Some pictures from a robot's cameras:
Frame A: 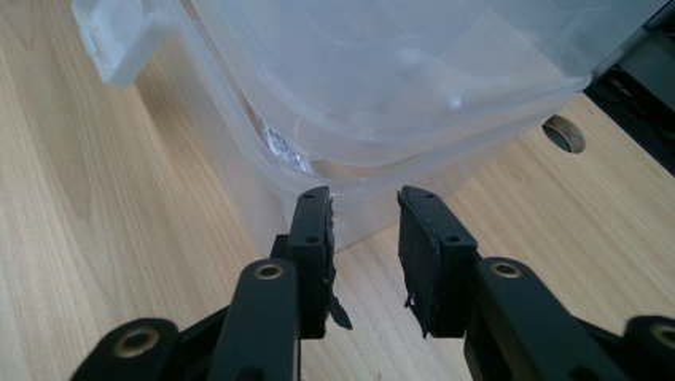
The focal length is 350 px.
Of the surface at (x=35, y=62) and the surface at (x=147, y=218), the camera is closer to the surface at (x=147, y=218).
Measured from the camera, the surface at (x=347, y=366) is 18.8 centimetres away.
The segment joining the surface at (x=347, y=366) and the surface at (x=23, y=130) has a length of 23.6 centimetres.
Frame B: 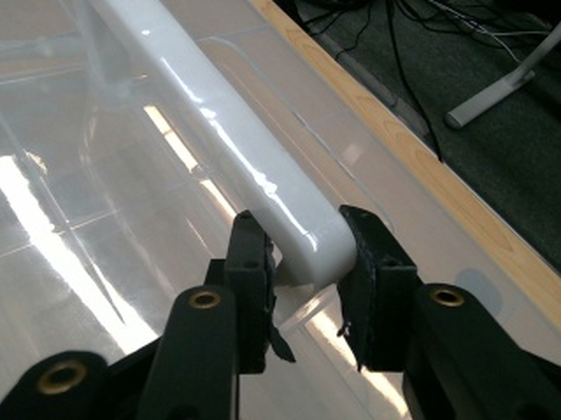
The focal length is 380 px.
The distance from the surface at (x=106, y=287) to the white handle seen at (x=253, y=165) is 25.2 centimetres.
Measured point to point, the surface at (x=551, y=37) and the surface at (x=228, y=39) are 134.8 centimetres apart.
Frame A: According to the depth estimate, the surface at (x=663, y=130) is 159.5 centimetres from the camera.
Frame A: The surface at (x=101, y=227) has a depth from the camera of 19.1 centimetres.
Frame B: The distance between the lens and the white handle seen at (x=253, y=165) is 9.1 centimetres.
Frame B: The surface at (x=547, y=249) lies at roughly 122.7 centimetres from the camera.
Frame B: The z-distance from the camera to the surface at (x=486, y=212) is 39.4 centimetres.
